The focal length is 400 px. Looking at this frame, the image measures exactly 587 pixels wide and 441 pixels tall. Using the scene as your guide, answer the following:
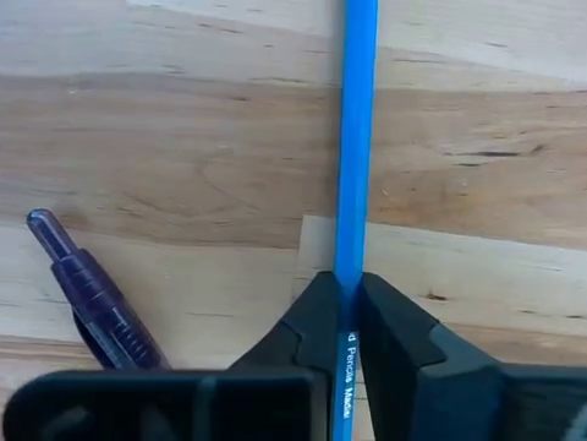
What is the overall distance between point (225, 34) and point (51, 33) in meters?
0.040

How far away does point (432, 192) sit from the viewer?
10.2cm

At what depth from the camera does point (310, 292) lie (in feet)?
0.299

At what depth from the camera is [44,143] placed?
3.93 inches

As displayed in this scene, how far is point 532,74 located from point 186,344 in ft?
0.377

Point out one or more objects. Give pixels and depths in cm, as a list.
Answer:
- blue pencil (356, 146): 9.6 cm
- purple pen (98, 300): 10.2 cm

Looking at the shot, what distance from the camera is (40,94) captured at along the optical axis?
97mm

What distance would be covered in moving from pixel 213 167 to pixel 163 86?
22mm

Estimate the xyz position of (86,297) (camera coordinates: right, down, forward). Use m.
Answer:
(-0.052, 0.019, 0.102)

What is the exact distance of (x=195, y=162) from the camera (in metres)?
0.100

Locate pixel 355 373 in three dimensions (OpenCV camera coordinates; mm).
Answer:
(17, 41, 105)

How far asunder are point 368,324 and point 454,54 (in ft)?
0.222

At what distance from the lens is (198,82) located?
0.097m

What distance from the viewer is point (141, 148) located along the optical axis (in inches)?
3.93

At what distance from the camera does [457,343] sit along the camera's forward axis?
0.215 ft
